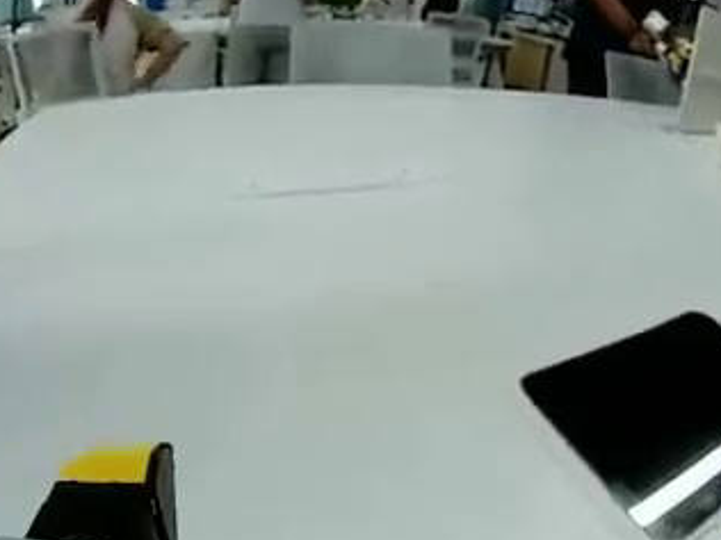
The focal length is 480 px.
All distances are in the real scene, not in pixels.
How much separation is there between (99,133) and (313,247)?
64.9 cm

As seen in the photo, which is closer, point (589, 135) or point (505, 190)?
point (505, 190)

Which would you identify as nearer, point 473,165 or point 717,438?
point 717,438

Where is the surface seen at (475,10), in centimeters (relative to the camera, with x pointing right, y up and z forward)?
(89.7, 219.2, 357.1)

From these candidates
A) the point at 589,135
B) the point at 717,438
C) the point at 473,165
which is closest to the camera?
the point at 717,438

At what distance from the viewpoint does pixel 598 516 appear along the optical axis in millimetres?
230

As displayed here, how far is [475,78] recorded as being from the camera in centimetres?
327.6

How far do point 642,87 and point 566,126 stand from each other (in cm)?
79.1

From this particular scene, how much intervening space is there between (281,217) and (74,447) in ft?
1.143

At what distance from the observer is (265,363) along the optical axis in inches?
13.58

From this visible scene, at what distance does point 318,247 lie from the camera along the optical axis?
0.492m

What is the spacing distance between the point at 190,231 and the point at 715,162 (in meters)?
1.156

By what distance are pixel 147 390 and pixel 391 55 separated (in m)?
1.179

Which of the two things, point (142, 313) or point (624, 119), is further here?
point (624, 119)

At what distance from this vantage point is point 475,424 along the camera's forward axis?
29.8 centimetres

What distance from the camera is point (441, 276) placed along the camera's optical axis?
450 mm

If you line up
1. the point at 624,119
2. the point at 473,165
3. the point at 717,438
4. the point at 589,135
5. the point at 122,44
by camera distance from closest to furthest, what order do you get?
the point at 717,438
the point at 473,165
the point at 589,135
the point at 624,119
the point at 122,44

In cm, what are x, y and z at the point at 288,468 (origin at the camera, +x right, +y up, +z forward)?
(-4.6, -11.6, 26.8)

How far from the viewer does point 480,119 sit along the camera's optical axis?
1006 mm

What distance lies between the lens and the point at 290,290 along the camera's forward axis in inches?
16.70

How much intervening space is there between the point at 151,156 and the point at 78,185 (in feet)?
0.463

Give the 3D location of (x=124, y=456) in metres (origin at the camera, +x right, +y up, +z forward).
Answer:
(-0.055, -0.042, 0.095)

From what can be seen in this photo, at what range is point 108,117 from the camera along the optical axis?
0.947 meters
